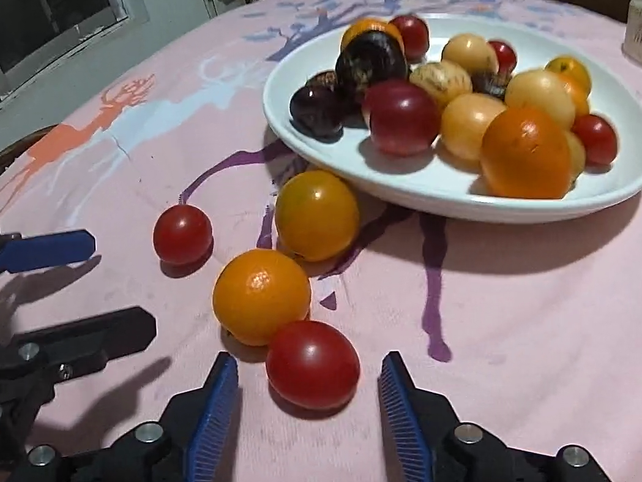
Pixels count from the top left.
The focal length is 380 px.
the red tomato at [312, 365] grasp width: 32mm.
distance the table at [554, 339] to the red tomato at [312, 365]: 94mm.
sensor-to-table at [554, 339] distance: 123mm.
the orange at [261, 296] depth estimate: 129mm.
